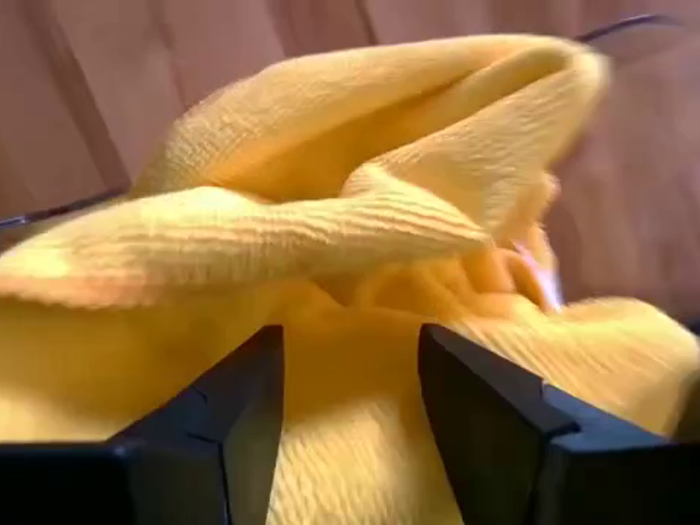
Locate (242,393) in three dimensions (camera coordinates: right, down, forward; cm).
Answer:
(-1.6, 2.0, 7.1)

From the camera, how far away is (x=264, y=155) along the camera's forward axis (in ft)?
0.37

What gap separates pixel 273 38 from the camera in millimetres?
215

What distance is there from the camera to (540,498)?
0.06 m

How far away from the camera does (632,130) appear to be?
0.845 feet

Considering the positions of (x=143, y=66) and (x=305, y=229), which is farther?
(x=143, y=66)

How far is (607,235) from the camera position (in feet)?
0.87

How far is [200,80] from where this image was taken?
0.21m

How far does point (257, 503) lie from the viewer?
0.252 feet

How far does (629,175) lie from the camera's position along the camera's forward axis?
26.1 cm

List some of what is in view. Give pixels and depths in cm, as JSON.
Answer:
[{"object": "yellow towel", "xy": [320, 219], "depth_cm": 9.4}]

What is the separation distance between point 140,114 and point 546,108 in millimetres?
174

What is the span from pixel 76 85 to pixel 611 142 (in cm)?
26.3

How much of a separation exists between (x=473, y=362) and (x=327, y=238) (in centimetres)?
3.5

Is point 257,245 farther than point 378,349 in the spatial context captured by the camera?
No

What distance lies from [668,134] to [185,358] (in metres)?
0.27

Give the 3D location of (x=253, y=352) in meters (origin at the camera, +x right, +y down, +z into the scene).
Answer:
(-0.018, 0.017, 0.087)

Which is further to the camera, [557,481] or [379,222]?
[379,222]
